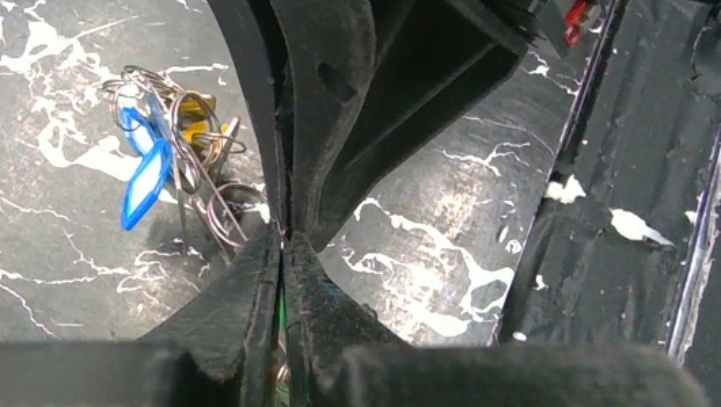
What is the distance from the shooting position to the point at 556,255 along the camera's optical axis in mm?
276

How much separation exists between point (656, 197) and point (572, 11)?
19.4 cm

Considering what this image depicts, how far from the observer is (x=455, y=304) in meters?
0.260

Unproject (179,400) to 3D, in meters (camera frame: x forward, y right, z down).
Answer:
(0.036, -0.011, 0.012)

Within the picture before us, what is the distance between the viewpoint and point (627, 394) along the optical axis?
0.034 metres

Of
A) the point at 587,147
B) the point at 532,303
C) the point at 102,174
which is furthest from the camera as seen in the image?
the point at 587,147

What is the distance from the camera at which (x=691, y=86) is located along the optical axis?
309mm

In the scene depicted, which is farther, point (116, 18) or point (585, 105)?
point (585, 105)

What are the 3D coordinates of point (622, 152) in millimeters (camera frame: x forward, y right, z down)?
(294, 124, -25)

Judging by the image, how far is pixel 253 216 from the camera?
253 millimetres

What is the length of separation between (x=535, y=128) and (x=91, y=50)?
0.695 ft

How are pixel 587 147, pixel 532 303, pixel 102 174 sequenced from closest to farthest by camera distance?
pixel 102 174 < pixel 532 303 < pixel 587 147

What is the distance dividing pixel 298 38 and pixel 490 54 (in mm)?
56

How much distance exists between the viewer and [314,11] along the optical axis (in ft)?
0.274

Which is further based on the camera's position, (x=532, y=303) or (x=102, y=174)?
(x=532, y=303)

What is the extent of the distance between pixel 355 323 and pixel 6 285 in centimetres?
20.4

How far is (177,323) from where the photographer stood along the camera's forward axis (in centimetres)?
8.4

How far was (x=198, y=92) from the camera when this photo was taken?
261 mm

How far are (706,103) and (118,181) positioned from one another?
285mm

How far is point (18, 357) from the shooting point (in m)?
0.031

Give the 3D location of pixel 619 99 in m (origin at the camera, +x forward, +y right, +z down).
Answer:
(0.301, 0.126, -0.051)

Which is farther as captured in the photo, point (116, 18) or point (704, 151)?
point (704, 151)

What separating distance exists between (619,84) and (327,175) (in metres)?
0.219
